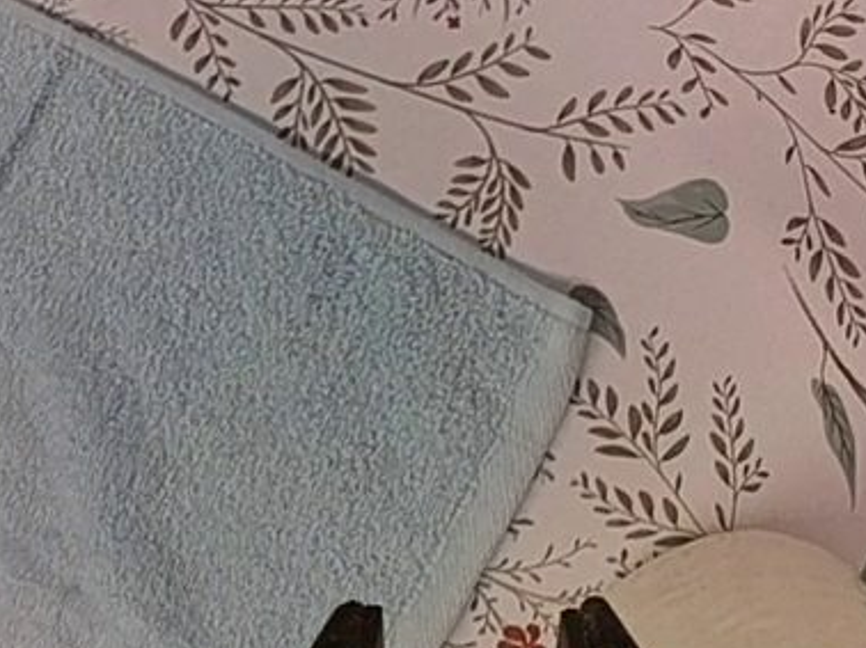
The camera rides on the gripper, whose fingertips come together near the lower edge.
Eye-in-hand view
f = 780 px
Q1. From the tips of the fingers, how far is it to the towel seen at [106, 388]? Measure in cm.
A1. It's 16.3cm.

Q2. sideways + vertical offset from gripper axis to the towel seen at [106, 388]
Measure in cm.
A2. You'd move 10.7cm to the left and 4.7cm down.

